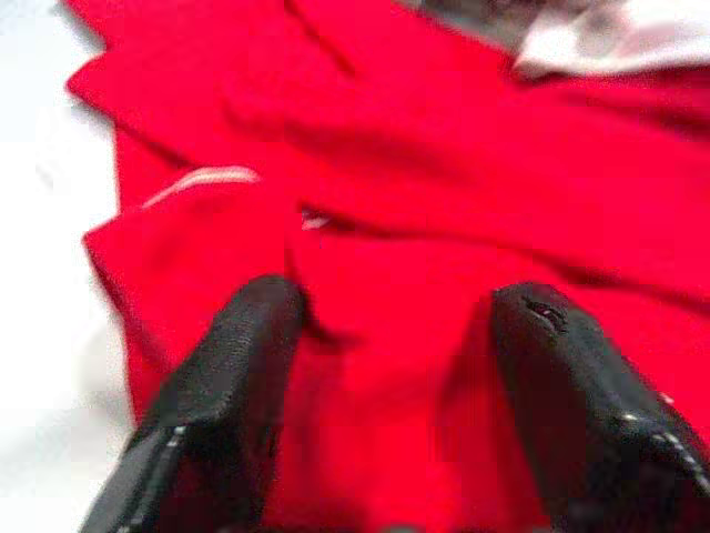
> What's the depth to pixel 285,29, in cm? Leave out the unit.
21.5
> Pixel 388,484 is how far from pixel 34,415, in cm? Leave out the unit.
8.9
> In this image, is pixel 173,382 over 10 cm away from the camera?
no
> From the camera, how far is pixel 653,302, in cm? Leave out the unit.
11.0
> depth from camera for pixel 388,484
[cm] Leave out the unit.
8.9
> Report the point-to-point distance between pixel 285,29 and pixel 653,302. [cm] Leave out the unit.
19.2
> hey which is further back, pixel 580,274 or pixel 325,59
pixel 325,59
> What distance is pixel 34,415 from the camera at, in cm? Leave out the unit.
11.2
